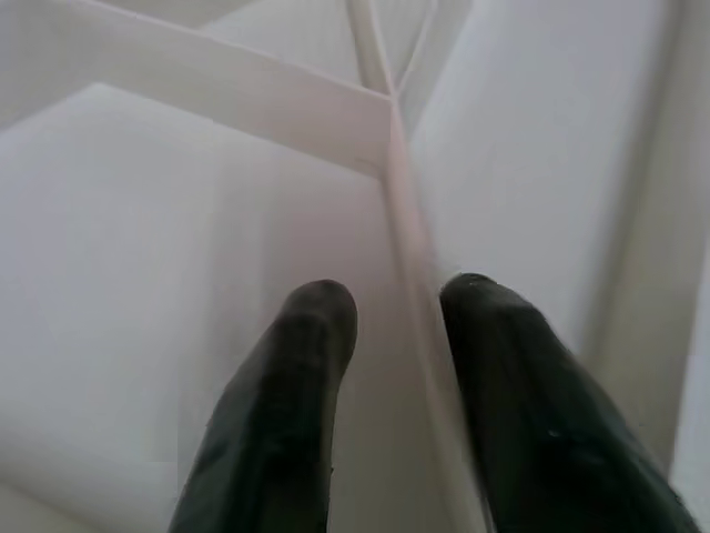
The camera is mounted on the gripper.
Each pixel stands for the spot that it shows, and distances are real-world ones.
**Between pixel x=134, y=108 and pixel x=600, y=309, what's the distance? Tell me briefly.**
17.1cm or so.

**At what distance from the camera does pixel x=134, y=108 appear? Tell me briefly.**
That's 16.5cm.

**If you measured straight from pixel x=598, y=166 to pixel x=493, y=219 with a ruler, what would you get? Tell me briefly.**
approx 4.6cm

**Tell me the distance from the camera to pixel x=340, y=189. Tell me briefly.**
Around 15.0cm.

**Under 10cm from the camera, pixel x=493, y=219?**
no

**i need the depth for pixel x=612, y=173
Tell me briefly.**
I'd estimate 14.8cm.

